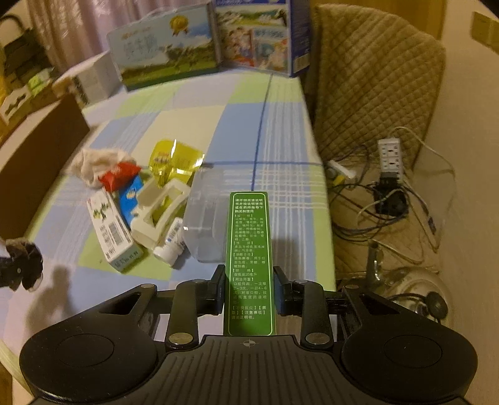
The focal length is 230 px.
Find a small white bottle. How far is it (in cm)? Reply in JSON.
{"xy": [172, 248], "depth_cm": 22.4}
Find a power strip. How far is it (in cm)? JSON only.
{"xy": [389, 146], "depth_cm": 61.8}
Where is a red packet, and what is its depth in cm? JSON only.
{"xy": [117, 179], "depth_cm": 28.6}
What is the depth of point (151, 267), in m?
0.237
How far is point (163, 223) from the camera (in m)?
0.228
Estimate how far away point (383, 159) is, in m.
0.641
